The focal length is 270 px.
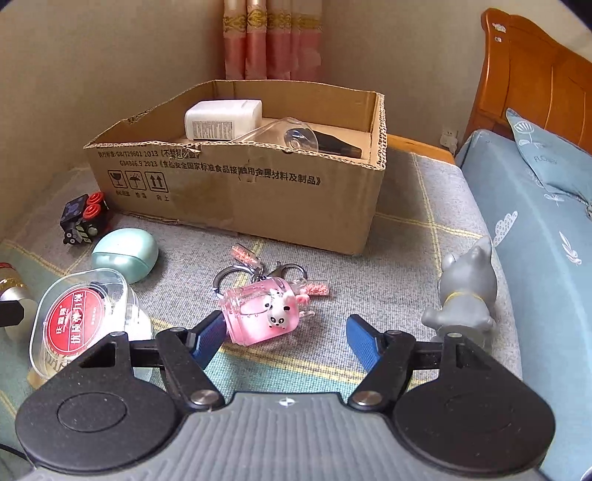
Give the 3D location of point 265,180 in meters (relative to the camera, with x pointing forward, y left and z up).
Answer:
(0.168, 0.013, 0.046)

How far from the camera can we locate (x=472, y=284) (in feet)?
0.45

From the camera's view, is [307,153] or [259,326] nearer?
[259,326]

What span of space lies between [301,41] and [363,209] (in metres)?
0.89

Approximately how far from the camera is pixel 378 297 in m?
0.18

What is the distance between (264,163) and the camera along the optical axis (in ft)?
0.52

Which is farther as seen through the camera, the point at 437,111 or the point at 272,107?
the point at 437,111

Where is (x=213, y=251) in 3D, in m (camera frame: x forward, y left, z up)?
(0.205, 0.055, 0.002)

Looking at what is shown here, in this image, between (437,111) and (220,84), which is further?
(437,111)

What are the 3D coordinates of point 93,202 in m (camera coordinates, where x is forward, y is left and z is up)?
(0.208, 0.179, 0.048)

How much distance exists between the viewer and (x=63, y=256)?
19.7cm

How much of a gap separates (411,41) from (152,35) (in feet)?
3.51

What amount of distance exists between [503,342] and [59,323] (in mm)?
292

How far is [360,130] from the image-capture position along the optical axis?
348 mm

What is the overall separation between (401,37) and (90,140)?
123.1 centimetres

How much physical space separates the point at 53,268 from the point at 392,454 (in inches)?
10.93

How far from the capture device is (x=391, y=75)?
3.263 feet

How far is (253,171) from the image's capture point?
0.546 ft

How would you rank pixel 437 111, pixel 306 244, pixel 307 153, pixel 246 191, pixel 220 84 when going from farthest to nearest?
pixel 437 111, pixel 220 84, pixel 306 244, pixel 246 191, pixel 307 153

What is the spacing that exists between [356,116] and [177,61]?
1.413 feet

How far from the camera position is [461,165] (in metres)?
0.97

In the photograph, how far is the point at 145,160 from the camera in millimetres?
180

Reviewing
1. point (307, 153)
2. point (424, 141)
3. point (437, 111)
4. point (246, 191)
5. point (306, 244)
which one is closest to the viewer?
point (307, 153)
